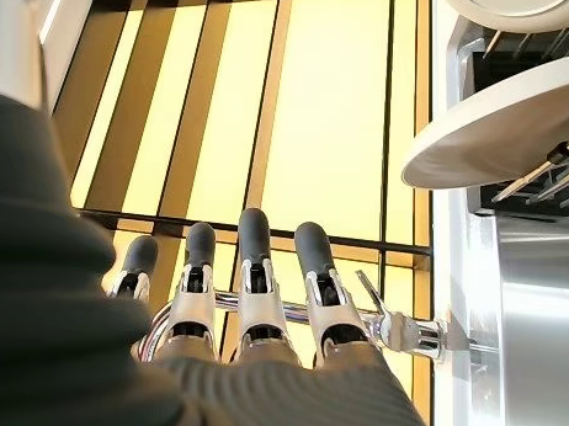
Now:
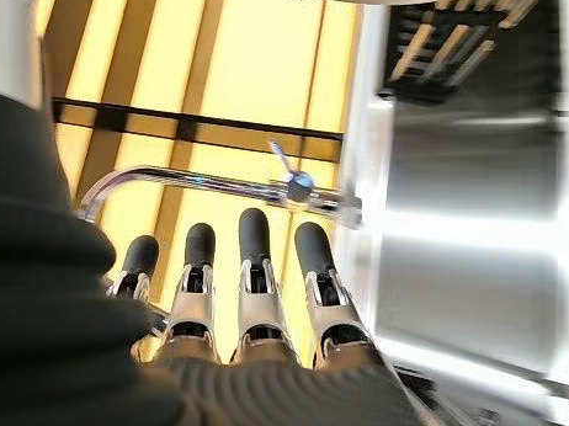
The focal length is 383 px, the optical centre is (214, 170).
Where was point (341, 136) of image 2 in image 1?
[428, 249]
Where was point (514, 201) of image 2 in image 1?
out of view
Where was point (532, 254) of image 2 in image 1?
out of view
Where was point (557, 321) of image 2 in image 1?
out of view
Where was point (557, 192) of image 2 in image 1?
out of view
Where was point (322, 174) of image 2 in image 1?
[414, 298]
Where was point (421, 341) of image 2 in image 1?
out of view
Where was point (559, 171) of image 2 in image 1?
out of view
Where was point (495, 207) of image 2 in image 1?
out of view
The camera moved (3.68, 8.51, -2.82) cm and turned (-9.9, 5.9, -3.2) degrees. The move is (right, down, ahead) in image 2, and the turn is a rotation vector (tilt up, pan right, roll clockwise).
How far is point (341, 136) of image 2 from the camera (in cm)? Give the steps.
Match in image 1: (428, 249)
Lens distortion: small
Corrected for the turn = (428, 249) rotated by (9.9, -5.9, 3.2) degrees = (372, 189)
Shift in y = 189 - 136 = 53 px
Pixels from centre = 189 - 170 = 19 px
Depth = (focal length * move down - pixels from centre * move ahead) / shift = (383 * 8.51 - 19 * (-2.82)) / 53 = (3259.33 - (-53.58)) / 53 = 3312.91 / 53 = 62.5 cm
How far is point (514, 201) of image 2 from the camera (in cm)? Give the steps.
Match in image 1: out of view, so can't triangulate
Depth ~ 40.8 cm
